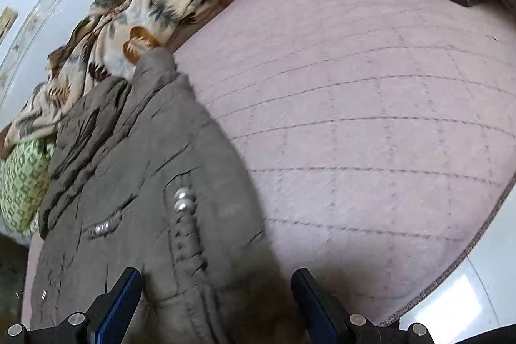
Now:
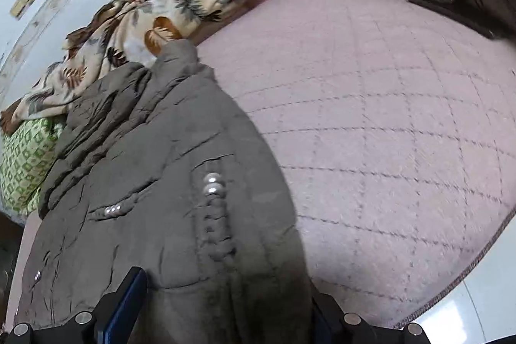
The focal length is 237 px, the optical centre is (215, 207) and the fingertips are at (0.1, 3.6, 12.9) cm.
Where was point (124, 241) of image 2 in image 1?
[113, 258]
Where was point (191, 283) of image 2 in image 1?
[170, 297]
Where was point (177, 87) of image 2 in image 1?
[153, 98]
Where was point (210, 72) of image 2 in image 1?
[184, 80]
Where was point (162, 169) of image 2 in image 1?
[141, 185]
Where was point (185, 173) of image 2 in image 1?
[160, 188]
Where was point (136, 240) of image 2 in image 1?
[123, 256]
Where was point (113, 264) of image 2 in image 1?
[106, 280]
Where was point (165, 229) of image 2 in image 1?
[146, 244]
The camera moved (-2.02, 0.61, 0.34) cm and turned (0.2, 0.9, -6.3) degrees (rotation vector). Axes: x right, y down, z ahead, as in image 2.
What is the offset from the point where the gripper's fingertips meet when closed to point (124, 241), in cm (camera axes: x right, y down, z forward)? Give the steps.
Match in image 1: (113, 258)
Lens distortion: too large to triangulate
Estimated depth ≈ 17.3 cm
Right of the camera ≈ -7.1 cm
Down from the camera ≈ 2.6 cm
From the fingertips = (right, down, depth) - fingertips = (-7.1, 2.6, 17.3) - (0.1, 3.6, 12.9) = (-7.2, -1.0, 4.4) cm
If I closed now, would that point be between the fingertips? no
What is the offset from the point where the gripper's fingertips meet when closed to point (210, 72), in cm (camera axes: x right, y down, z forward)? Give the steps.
Match in image 1: (184, 80)
Lens distortion: too large to triangulate
Estimated depth ≈ 27.2 cm
Right of the camera ≈ -0.7 cm
Down from the camera ≈ -17.4 cm
From the fingertips = (right, down, depth) - fingertips = (-0.7, -17.4, 27.2) - (0.1, 3.6, 12.9) = (-0.8, -21.0, 14.3) cm
If I closed now, would that point be between the fingertips? no
